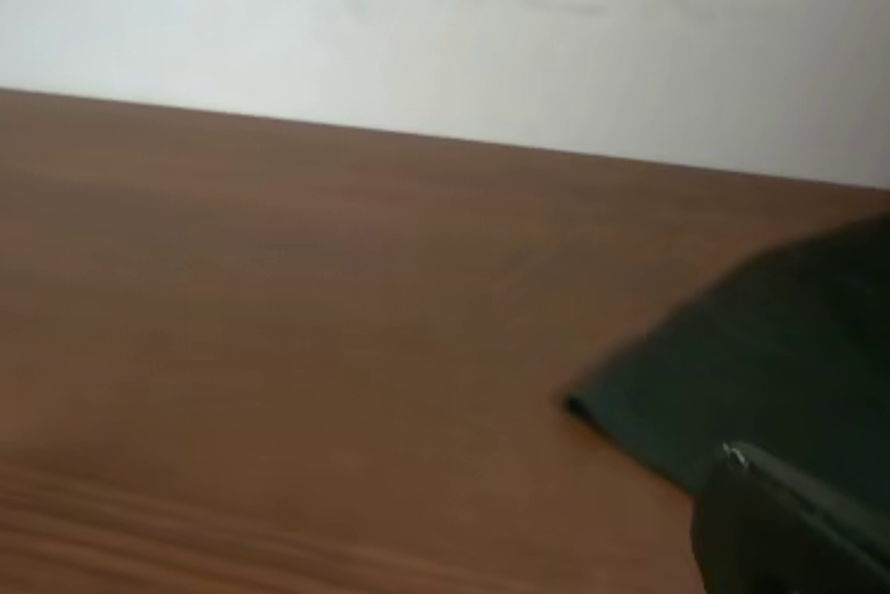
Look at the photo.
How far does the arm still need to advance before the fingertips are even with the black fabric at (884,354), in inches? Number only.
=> 10.1
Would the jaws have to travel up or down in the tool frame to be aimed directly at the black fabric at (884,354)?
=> down
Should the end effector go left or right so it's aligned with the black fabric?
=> right
